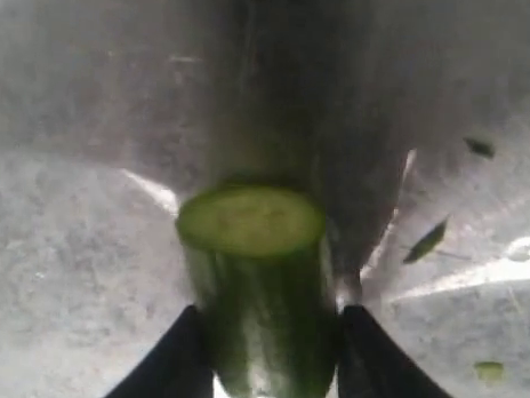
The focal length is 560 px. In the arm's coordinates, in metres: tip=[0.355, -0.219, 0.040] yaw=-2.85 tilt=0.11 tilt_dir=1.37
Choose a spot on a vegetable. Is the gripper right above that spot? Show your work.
Vegetable: pixel (254, 280)
Going straight down, the gripper lands at: (276, 347)
Gap right in the picture ≈ -0.003 m
Gap up in the picture ≈ 0.028 m
Picture right, in the arm's axes = (cos(yaw), sin(yaw)) = (cos(-2.85), sin(-2.85)) = (-0.958, -0.287)
Picture up, in the arm's axes = (-sin(yaw), cos(yaw)) = (0.287, -0.958)
Move = gap right · picture right + gap up · picture up = -0.003 · (-0.958, -0.287) + 0.028 · (0.287, -0.958) = (0.011, -0.026) m
Goal = tip + move = (0.355, -0.219) + (0.011, -0.026) = (0.366, -0.245) m
Length of the move = √(0.011² + (-0.026)²) = 0.028 m
Lined up (within 0.02 m)? 0.028 ≥ 0.02, so no
